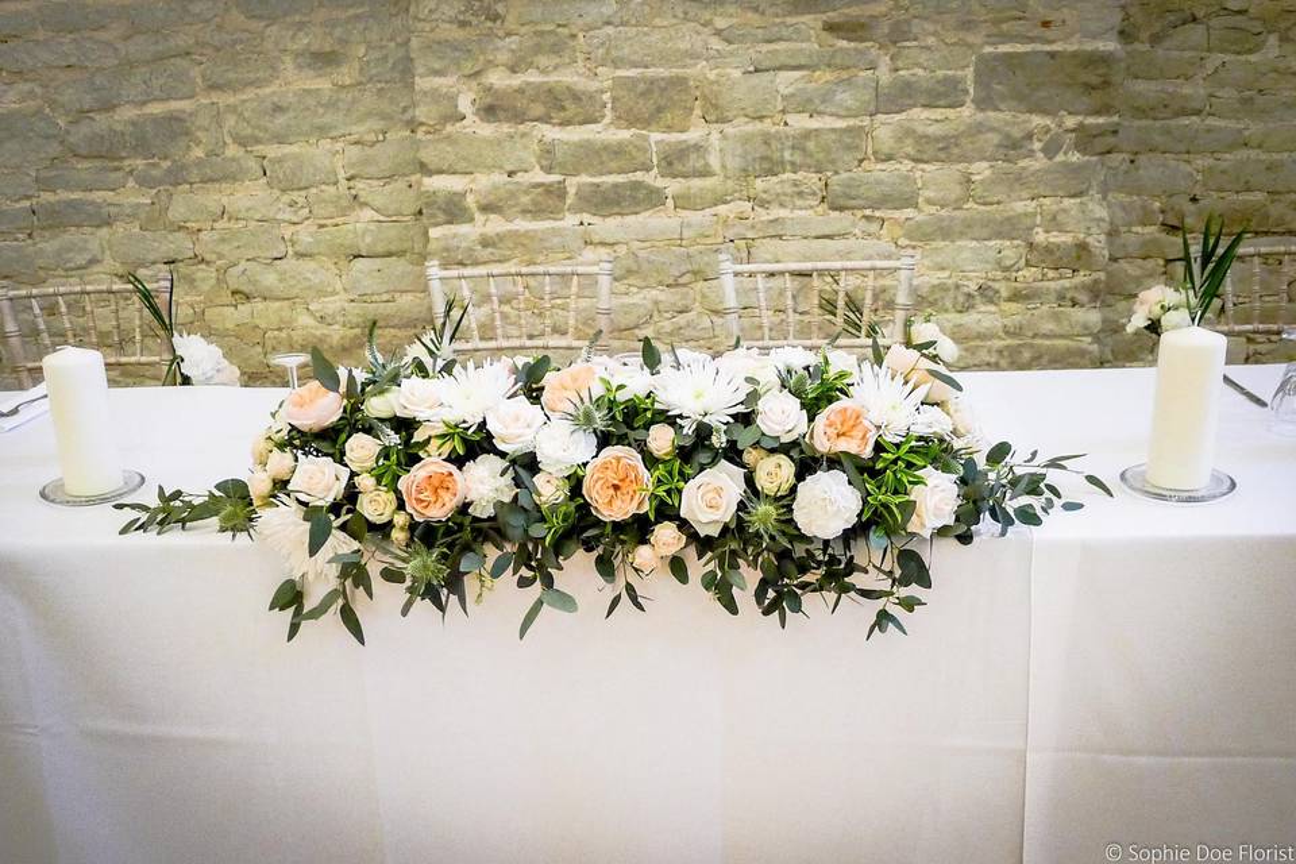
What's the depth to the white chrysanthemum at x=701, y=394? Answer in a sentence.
The camera is 1.82 meters from the white chrysanthemum at x=701, y=394.
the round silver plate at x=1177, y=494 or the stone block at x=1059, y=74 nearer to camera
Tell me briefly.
Closer: the round silver plate
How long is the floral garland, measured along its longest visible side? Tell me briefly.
About 1.05 meters, I think.
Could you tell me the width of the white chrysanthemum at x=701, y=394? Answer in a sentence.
I'd put it at 0.10 meters.
